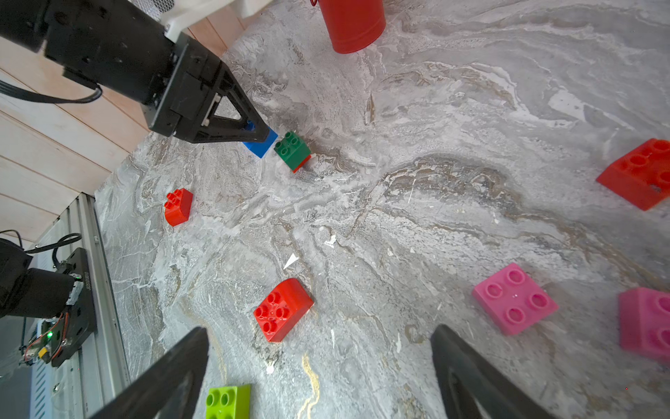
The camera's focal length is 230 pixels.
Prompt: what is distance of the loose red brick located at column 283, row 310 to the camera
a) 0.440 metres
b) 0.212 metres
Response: b)

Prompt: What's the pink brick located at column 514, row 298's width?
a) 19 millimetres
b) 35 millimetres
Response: b)

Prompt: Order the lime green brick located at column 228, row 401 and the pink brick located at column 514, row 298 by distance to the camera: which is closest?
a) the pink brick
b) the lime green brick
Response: a)

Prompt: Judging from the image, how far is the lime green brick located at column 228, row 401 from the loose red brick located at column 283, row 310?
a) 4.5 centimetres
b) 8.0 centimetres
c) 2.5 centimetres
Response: b)

